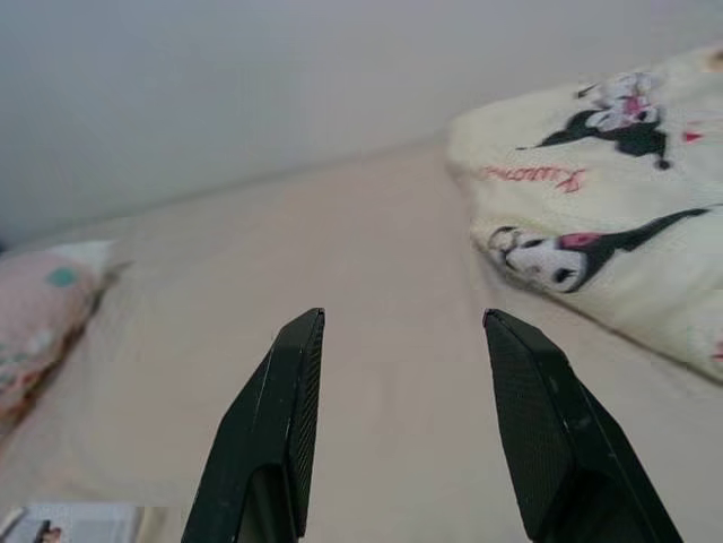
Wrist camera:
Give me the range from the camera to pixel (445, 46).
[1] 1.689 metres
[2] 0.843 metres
2
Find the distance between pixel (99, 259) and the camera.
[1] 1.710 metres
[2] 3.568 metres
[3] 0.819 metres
3
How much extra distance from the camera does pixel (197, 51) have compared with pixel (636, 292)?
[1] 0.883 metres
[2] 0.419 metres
2
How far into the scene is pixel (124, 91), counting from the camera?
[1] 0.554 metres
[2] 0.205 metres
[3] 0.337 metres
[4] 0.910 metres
4
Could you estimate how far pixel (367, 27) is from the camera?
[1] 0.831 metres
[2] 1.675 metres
1
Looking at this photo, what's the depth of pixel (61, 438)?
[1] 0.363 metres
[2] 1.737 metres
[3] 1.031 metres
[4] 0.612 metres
4
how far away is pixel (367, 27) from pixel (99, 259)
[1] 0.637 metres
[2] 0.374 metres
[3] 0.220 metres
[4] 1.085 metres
1
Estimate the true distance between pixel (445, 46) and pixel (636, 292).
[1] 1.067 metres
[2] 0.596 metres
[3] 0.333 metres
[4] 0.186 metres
2
